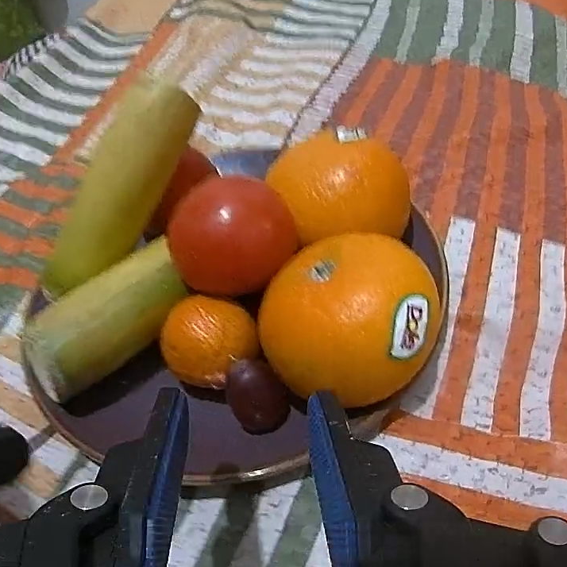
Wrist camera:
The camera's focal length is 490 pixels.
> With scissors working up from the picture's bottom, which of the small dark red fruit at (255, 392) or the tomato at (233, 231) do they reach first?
the small dark red fruit
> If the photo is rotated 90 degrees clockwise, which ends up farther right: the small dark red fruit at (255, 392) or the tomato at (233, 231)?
the tomato
